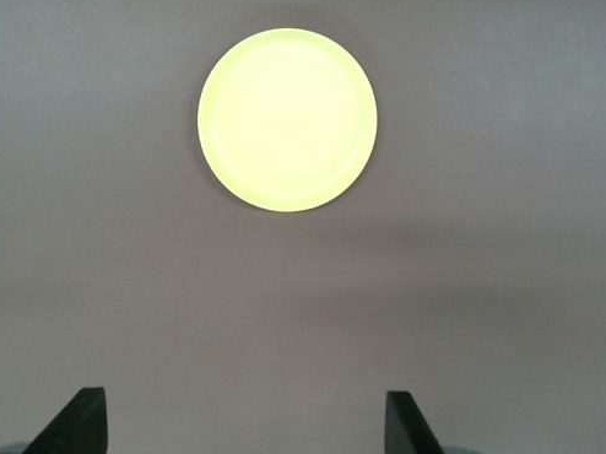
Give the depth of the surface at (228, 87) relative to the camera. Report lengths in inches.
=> ~19.1 inches
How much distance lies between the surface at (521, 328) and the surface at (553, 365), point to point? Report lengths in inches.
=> ~2.6 inches
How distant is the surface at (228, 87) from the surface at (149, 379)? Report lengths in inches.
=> ~13.6 inches
